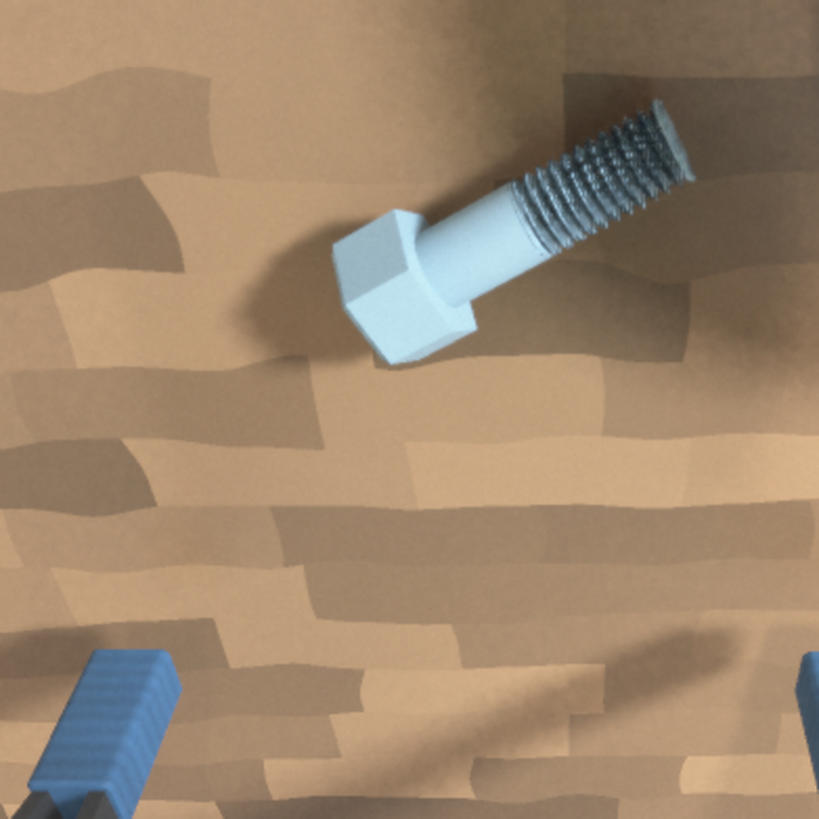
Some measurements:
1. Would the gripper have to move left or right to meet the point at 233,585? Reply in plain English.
Left.
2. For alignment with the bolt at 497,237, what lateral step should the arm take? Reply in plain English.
0.3 cm to the right, roughly.
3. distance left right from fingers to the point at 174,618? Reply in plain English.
Close to 4.3 cm to the left.
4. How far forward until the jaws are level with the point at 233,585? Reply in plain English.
The point at 233,585 is 1.1 cm ahead.
